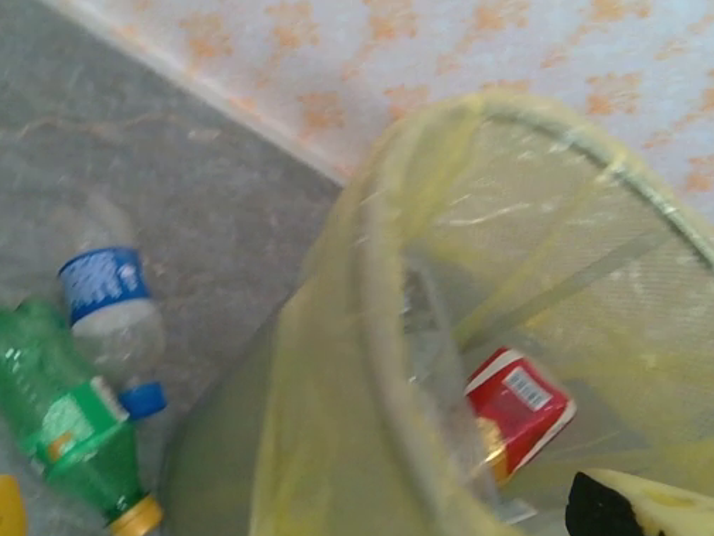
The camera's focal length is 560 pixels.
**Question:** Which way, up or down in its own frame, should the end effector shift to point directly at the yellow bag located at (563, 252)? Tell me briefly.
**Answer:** Move down.

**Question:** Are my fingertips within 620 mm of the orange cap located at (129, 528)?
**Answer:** yes

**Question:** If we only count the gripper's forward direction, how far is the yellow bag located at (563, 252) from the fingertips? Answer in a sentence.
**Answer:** Only counting the approach direction, the yellow bag located at (563, 252) is forward of the fingertip plane by 231 mm.

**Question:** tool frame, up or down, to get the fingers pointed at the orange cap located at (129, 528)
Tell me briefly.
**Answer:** It's down in the gripper's frame.

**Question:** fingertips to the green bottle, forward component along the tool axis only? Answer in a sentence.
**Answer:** To be level with the green bottle, the gripper must still advance 179 mm.

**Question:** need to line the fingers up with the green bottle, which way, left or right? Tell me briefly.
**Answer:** The green bottle is positioned to the gripper's left.

